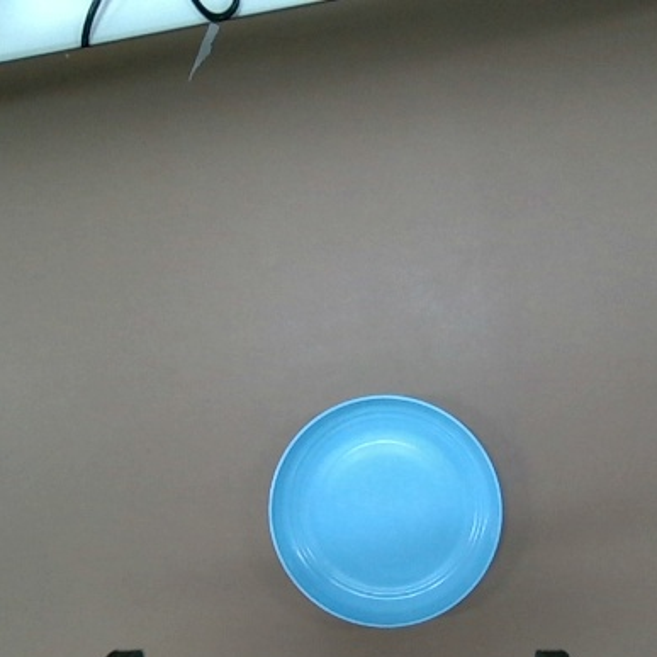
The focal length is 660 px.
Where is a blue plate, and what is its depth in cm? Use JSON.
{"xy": [384, 496], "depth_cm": 57.2}
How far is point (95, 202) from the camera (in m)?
0.586
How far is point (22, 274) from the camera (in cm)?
59.1
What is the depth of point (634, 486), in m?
0.569
